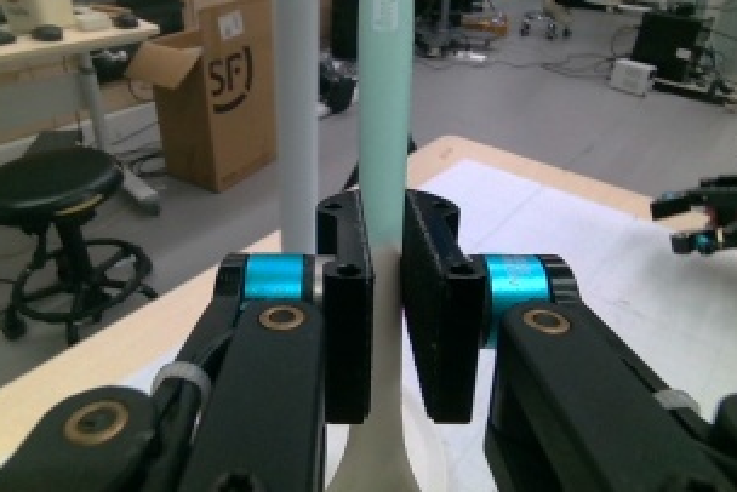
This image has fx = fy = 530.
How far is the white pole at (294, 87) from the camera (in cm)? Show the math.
Physical size ≈ 1.7 cm
Edges: (277, 87), (316, 87)
Apparent size = 316 − 277 = 39 px
Depth = focal length × physical size ÷ apparent size = 530 × 1.7 ÷ 39 = 23.1 cm
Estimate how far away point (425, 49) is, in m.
3.830
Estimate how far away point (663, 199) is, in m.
0.594
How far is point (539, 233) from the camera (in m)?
0.655
